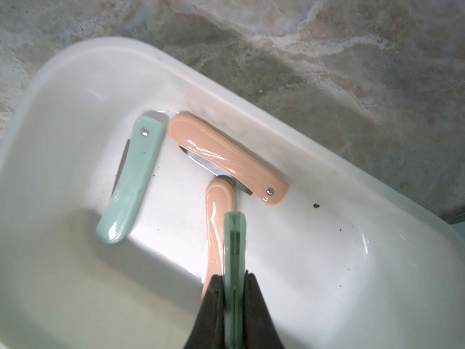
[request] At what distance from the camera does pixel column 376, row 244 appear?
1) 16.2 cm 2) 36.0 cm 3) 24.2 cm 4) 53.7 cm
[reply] 1) 16.2 cm
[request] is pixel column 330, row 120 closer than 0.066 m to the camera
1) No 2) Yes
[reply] 1) No
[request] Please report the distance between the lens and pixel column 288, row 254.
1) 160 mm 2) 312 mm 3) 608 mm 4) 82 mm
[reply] 1) 160 mm
